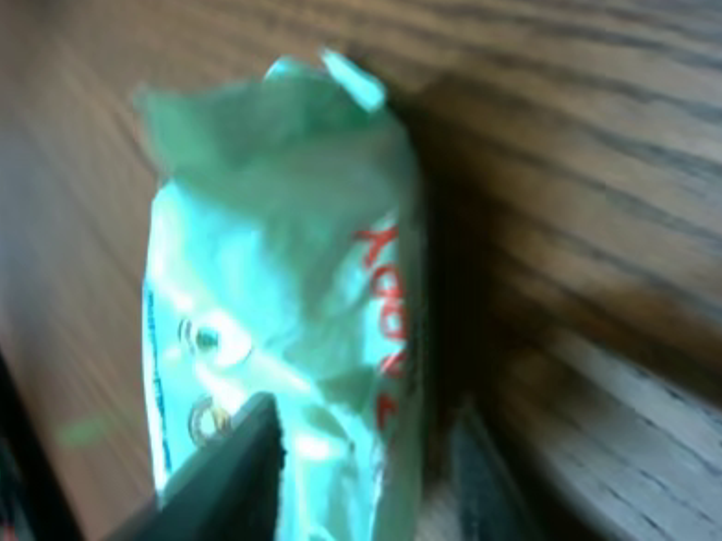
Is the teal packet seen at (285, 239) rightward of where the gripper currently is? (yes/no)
No
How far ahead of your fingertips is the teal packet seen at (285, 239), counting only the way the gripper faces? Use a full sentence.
Projected onto the approach axis, the distance from the fingertips to the teal packet seen at (285, 239) comes to 20 millimetres.
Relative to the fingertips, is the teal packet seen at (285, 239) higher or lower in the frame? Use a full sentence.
In the frame, the teal packet seen at (285, 239) appears higher than the fingertips.
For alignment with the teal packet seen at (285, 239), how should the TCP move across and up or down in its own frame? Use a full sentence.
In the gripper's own frame, pointing the fingers straight at the teal packet seen at (285, 239) calls for a shift of 14 millimetres to the left and 23 millimetres up.
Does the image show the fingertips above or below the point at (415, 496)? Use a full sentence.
The fingertips appear above the point at (415, 496) in the image.
